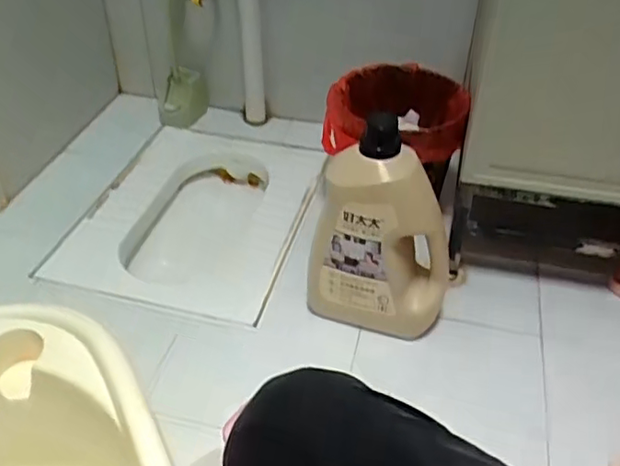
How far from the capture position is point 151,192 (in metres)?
1.334

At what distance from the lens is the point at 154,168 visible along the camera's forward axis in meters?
1.361

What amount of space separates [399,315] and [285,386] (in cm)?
58.7

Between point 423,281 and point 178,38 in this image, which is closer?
point 423,281

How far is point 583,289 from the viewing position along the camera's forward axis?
1088 millimetres

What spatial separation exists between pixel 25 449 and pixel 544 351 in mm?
808

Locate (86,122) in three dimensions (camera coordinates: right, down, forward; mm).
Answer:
(-493, -242, 1335)

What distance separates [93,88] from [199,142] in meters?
0.260

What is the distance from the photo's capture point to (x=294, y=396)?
405 mm

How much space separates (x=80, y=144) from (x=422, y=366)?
0.858 metres

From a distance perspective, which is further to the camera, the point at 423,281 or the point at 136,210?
the point at 136,210

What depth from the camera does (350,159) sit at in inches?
33.37

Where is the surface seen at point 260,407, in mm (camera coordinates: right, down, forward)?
(-33, 117, 407)

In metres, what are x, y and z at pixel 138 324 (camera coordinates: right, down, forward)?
(-0.303, 0.162, 1.073)

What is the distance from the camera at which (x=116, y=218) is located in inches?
50.23

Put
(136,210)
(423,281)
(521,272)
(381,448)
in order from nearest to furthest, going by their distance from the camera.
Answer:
(381,448) < (423,281) < (521,272) < (136,210)

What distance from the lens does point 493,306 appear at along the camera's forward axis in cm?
104.0

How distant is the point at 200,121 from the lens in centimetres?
141.5

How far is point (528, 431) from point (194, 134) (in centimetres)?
93.6

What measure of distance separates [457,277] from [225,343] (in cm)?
43.2

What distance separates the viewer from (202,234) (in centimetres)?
138.1

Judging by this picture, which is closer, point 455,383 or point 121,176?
point 455,383

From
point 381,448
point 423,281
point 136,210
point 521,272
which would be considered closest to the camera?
point 381,448
